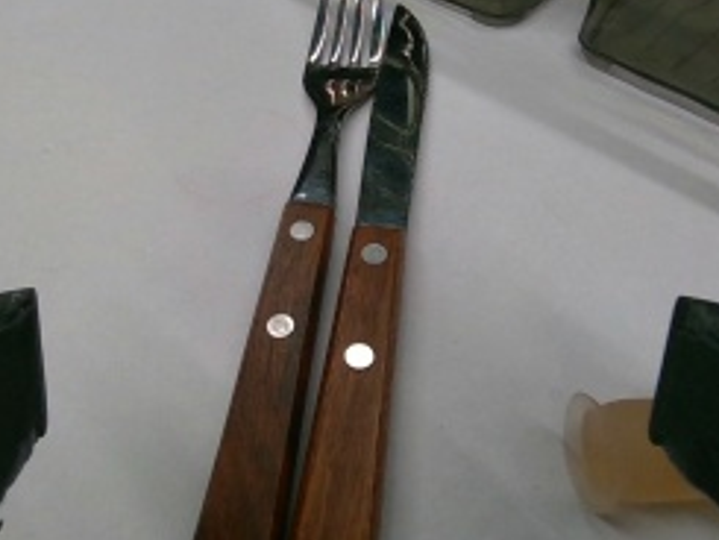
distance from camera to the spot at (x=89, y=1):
9 inches
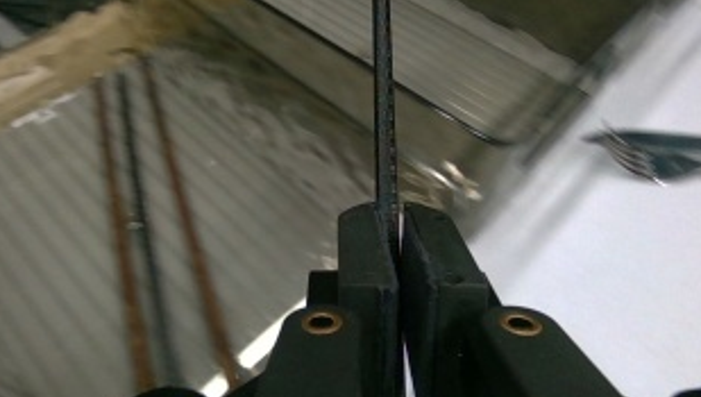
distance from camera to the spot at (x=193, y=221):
10 inches
